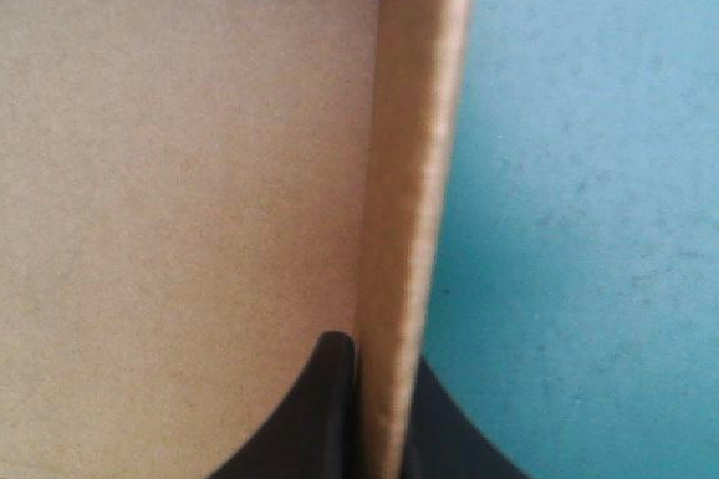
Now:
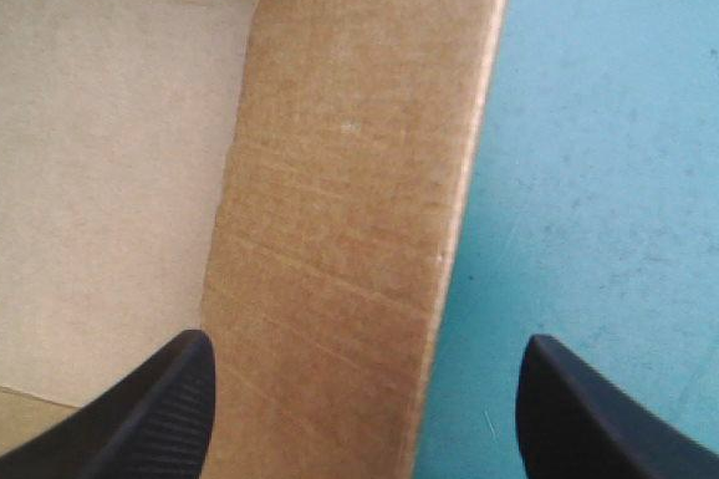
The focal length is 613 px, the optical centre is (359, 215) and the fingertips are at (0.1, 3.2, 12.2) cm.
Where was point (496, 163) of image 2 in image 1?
[473, 138]
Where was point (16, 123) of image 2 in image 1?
out of view
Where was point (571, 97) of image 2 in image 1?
[570, 41]
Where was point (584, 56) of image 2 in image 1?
out of view
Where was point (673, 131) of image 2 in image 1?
[712, 79]
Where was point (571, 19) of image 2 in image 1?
out of view
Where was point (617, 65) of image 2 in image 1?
out of view
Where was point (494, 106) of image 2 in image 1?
[469, 62]
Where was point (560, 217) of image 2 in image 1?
[560, 205]
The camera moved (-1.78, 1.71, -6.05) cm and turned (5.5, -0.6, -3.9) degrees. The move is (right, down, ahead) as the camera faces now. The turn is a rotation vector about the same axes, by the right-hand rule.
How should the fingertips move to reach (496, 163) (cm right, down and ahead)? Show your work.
Match in image 1: (473, 138)
Lens distortion: small
Corrected for the turn = (473, 138) rotated by (-5.5, 0.6, 3.9) degrees = (482, 205)
Parallax in y = 205 - 163 = 42 px
Pixels from centre = 205 - 215 = -10 px
Depth = (focal length * move down - pixels from centre * move ahead) / parallax = (613 * 1.71 - (-10) * (-6.05)) / 42 = (1048.23 - 60.5) / 42 = 987.73 / 42 = 23.5 cm
Right of the camera = (x - centre x) * depth / focal length = (496 - 359) * 23.5 / 613 = 5.3 cm
Down from the camera = (y - centre y) * depth / focal length = (163 - 215) * 23.5 / 613 = -2.0 cm
Offset = (right, down, depth) - fingertips = (5.3, -2.0, 23.5) - (0.1, 3.2, 12.2) = (5.2, -5.2, 11.3) cm
Between the fingers? no
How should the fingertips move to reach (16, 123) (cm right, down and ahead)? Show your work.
Match in image 1: out of view, so can't triangulate
Depth: about 25.7 cm
Right of the camera: about -14.2 cm
Down from the camera: about -3.8 cm
Offset = (right, down, depth) - fingertips = (-14.2, -3.8, 25.7) - (0.1, 3.2, 12.2) = (-14.3, -7.0, 13.5) cm
Between the fingers? no
